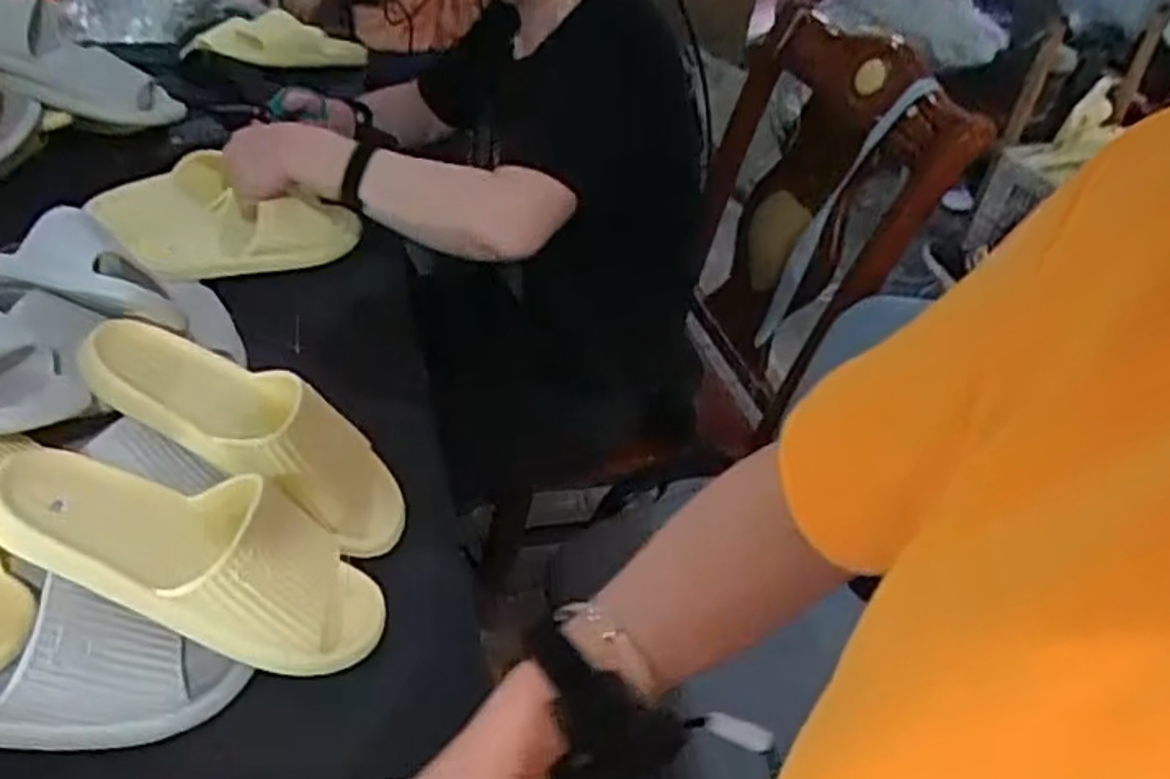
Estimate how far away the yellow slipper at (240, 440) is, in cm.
69.6
